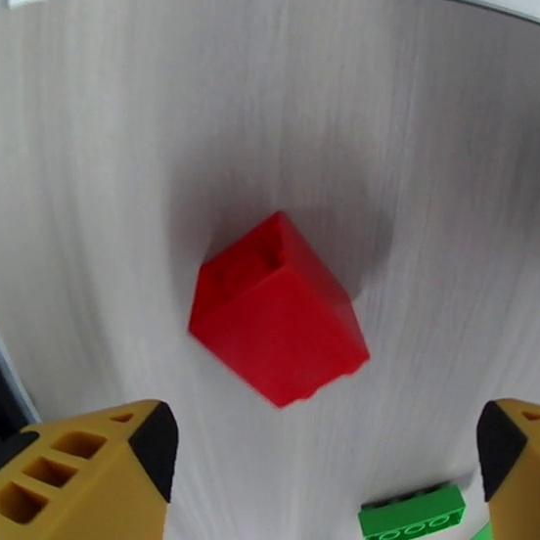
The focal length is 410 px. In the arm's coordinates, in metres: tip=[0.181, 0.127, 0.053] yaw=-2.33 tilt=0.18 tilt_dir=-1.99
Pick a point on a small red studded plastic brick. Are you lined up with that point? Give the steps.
Small red studded plastic brick: at (272, 313)
Spot straight below the gripper: (310, 382)
Error right in the picture ≈ -0.009 m
Error up in the picture ≈ 0.024 m
Picture right, in the arm's axes = (cos(yaw), sin(yaw)) = (cos(-2.33), sin(-2.33)) = (-0.688, -0.725)
Picture up, in the arm's axes = (-sin(yaw), cos(yaw)) = (0.725, -0.688)
Move = error right × picture right + error up × picture up = -0.009 × (-0.688, -0.725) + 0.024 × (0.725, -0.688) = (0.024, -0.010) m
Target = tip + move = (0.181, 0.127) + (0.024, -0.010) = (0.205, 0.117) m
Distance to move = √(0.024² + (-0.010)²) = 0.026 m
Lined up (within 0.02 m)? 0.026 ≥ 0.02, so no
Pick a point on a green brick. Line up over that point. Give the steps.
Green brick: at (432, 512)
Spot straight below the gripper: (310, 382)
Error right in the picture ≈ 0.075 m
Error up in the picture ≈ -0.144 m
Picture right, in the arm's axes = (cos(yaw), sin(yaw)) = (cos(-2.33), sin(-2.33)) = (-0.688, -0.725)
Picture up, in the arm's axes = (-sin(yaw), cos(yaw)) = (0.725, -0.688)
Move = error right × picture right + error up × picture up = 0.075 × (-0.688, -0.725) + (-0.144) × (0.725, -0.688) = (-0.156, 0.045) m
Target = tip + move = (0.181, 0.127) + (-0.156, 0.045) = (0.025, 0.172) m
Distance to move = √((-0.156)² + 0.045²) = 0.162 m
Already lined up (within 0.02 m)? 0.162 ≥ 0.02, so no
